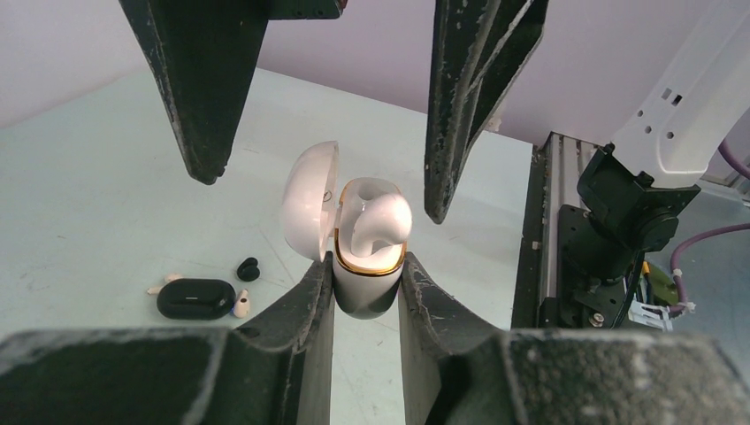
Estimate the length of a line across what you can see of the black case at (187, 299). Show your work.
Real span ~ 6.7 cm
Edge pixels: (156, 299), (234, 299)
Span in pixels = 234 - 156 = 78 px
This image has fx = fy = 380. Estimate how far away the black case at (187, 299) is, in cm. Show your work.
Distance from the camera = focal length * real span / span in pixels = 380 * 6.7 / 78 = 32.6 cm
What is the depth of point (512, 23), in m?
0.105
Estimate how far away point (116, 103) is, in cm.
59.5
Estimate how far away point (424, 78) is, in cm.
69.1
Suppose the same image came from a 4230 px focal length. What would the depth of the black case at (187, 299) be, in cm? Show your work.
Distance from the camera = focal length * real span / span in pixels = 4230 * 6.7 / 78 = 363.3 cm
